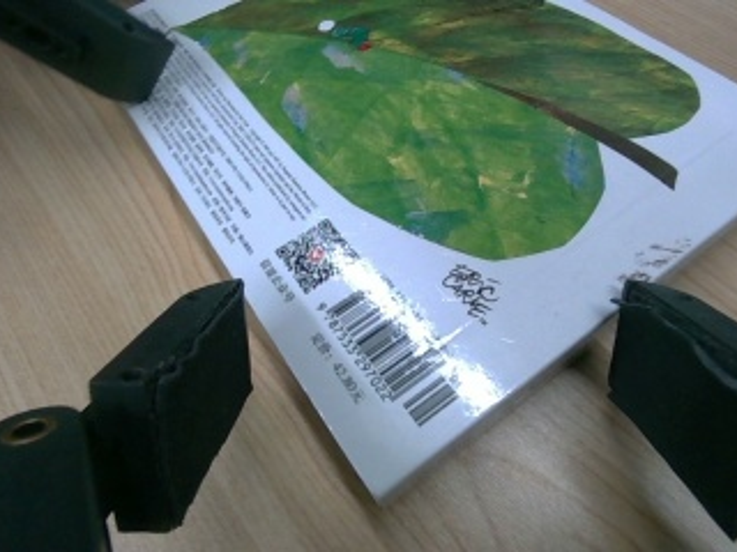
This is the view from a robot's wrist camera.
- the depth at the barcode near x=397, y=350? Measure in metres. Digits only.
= 0.091
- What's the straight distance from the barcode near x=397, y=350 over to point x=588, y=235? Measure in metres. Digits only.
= 0.043
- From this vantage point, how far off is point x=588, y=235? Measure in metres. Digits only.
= 0.095
